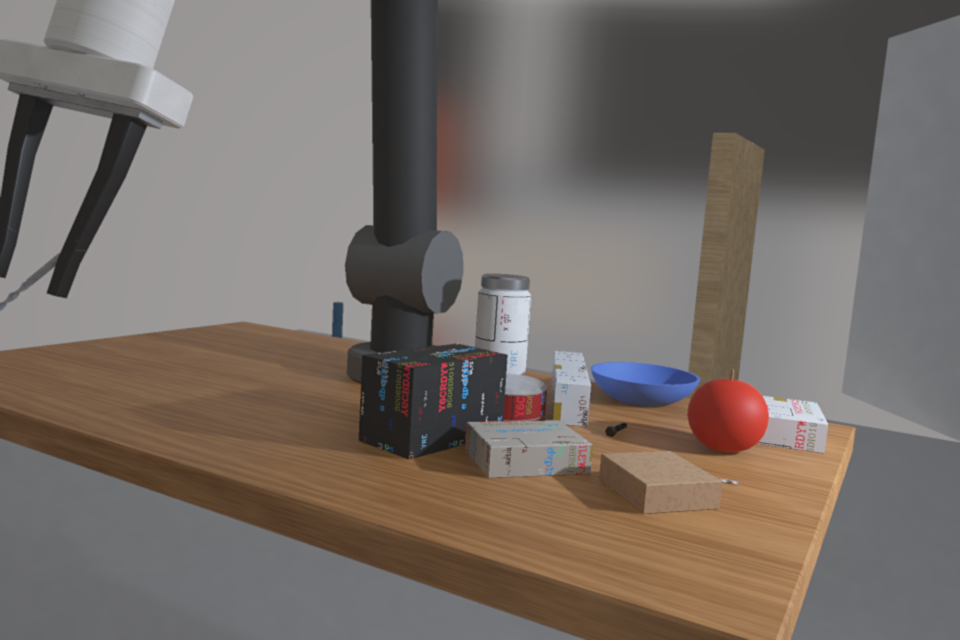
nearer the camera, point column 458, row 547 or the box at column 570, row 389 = Point column 458, row 547
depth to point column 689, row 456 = 70.4 cm
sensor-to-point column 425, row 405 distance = 64.8 cm
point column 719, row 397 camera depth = 70.2 cm
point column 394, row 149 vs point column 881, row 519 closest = Point column 394, row 149
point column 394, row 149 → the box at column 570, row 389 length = 32.8 cm
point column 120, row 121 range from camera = 50.0 cm
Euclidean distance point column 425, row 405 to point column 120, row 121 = 30.9 cm
